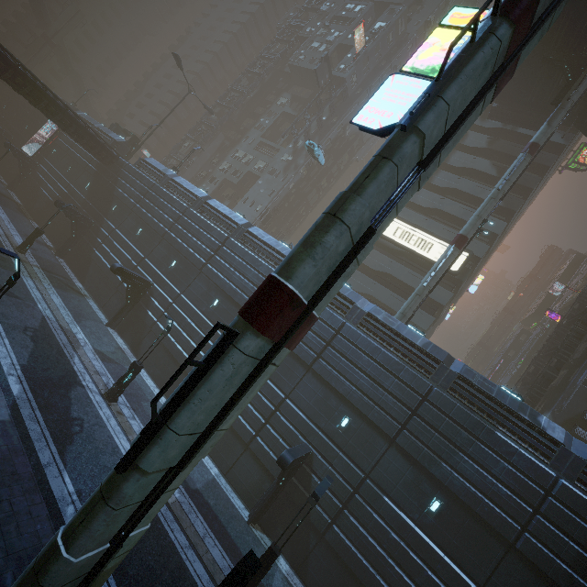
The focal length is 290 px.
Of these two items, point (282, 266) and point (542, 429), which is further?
point (542, 429)

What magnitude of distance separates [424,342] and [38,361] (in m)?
20.9

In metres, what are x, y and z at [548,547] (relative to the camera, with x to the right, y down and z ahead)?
(10.79, 10.75, 12.45)

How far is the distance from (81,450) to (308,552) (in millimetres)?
12115

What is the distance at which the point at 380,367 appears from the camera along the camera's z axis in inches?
668

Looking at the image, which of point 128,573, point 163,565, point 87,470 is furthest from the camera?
point 87,470

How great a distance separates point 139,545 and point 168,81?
7942cm

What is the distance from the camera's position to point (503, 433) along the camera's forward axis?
14516 mm

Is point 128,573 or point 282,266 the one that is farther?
point 128,573

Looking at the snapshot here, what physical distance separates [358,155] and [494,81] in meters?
53.3

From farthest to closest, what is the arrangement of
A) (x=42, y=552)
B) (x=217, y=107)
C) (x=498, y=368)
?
(x=217, y=107) > (x=498, y=368) > (x=42, y=552)

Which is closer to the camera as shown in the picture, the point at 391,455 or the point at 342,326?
the point at 391,455

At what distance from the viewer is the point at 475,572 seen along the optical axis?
13.0 metres

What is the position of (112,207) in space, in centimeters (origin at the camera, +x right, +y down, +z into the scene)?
(-1884, -892, 3053)

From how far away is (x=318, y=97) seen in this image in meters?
44.3

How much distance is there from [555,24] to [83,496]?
139 feet

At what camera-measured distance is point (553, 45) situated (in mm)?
24375

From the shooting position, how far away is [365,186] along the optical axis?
6328 mm

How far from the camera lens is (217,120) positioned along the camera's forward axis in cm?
5341

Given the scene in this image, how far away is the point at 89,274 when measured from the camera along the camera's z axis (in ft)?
91.7

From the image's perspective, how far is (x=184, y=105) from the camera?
6381cm

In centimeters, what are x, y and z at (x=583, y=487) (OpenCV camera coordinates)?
(1288, 861, 1302)

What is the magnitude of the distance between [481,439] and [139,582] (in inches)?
597
